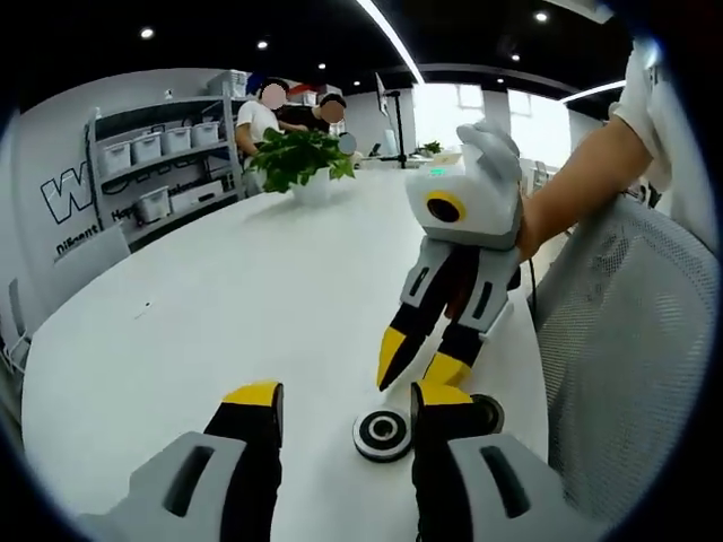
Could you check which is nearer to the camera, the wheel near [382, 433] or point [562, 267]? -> Going with the wheel near [382, 433].
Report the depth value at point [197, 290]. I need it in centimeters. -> Roughly 35.6 centimeters from the viewpoint.
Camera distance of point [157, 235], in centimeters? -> Point [157, 235] sits about 166.3 centimeters away.
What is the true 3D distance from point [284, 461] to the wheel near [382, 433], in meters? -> 0.077 meters or so.
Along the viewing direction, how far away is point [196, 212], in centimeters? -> I'd say 198.3 centimeters.
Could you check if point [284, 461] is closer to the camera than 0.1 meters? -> no
